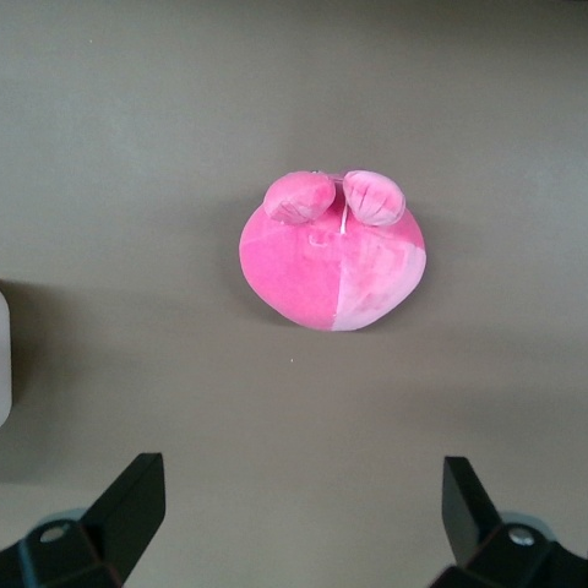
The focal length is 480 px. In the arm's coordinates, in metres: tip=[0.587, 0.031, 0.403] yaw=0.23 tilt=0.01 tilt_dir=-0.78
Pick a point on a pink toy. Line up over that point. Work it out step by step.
Pink toy: at (332, 254)
Going straight down, the gripper lands at: (323, 320)
Offset right in the picture ≈ 0.009 m
Offset up in the picture ≈ 0.065 m
Picture right, in the arm's axes = (cos(yaw), sin(yaw)) = (cos(0.23), sin(0.23)) = (0.974, 0.228)
Picture up, in the arm's axes = (-sin(yaw), cos(yaw)) = (-0.228, 0.974)
Move = offset right × picture right + offset up × picture up = 0.009 × (0.974, 0.228) + 0.065 × (-0.228, 0.974) = (-0.006, 0.065) m
Goal = tip + move = (0.587, 0.031) + (-0.006, 0.065) = (0.581, 0.096) m
Distance to move = √((-0.006)² + 0.065²) = 0.065 m
Lined up to begin with (within 0.02 m)? 0.065 ≥ 0.02, so no
